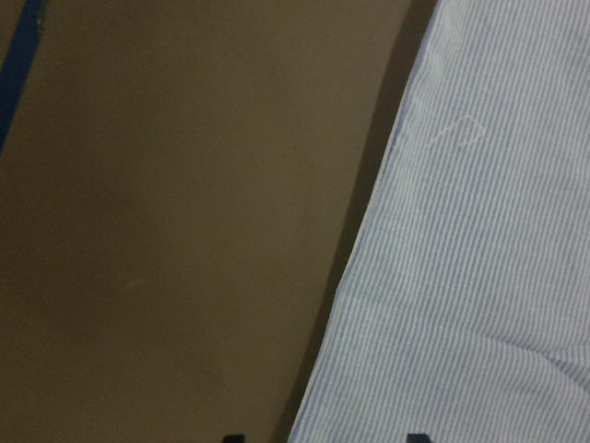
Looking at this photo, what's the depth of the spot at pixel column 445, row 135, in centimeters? around 18.7cm
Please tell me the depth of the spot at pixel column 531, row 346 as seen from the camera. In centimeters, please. around 18.9cm
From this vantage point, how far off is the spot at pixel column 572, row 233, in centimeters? around 19.4cm
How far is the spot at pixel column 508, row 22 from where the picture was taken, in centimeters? around 19.3cm
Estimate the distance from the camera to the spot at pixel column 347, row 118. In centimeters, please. around 18.1cm
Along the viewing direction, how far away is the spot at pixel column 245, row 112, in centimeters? around 17.5cm
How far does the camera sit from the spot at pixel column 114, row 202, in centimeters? around 16.6cm
